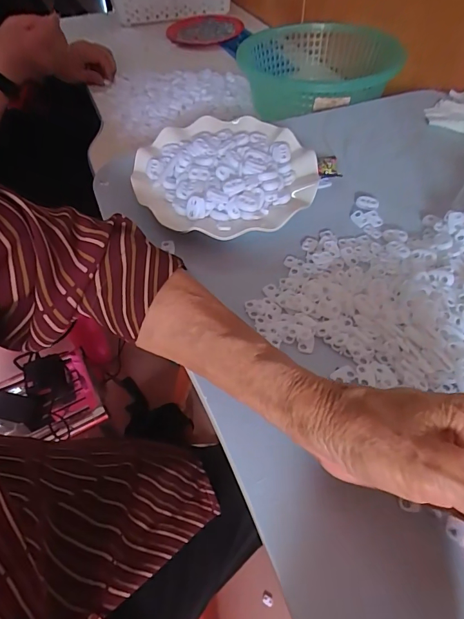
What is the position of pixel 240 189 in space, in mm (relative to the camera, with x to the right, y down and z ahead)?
(8, -112, 369)

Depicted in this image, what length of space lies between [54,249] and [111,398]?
872 millimetres

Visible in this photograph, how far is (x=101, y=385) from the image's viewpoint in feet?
3.577

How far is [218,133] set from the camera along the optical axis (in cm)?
42.8

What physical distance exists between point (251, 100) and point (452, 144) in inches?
11.45

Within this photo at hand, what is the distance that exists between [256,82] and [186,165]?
9.83 inches

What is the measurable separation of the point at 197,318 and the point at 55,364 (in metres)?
0.707

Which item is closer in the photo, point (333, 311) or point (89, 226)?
point (89, 226)

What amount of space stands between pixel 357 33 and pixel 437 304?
1.623ft

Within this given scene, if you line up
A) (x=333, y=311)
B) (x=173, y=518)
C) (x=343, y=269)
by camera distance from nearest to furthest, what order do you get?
(x=333, y=311) → (x=343, y=269) → (x=173, y=518)

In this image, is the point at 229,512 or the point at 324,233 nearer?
the point at 324,233

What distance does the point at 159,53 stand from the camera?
847 millimetres

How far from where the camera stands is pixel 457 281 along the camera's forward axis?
12.34 inches

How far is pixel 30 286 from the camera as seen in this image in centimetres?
25.2

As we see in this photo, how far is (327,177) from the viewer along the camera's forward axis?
16.14 inches

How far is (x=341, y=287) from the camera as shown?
1.077 ft

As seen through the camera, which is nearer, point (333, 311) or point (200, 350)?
point (200, 350)

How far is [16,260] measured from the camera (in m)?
0.237

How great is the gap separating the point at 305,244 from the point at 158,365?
929 millimetres

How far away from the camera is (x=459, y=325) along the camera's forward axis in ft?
0.964

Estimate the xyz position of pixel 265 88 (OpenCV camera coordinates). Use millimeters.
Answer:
(49, -318, 571)

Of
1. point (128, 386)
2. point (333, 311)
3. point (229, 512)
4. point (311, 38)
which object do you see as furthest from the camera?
point (128, 386)

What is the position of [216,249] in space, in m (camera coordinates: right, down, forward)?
(-0.013, -0.053, 0.352)
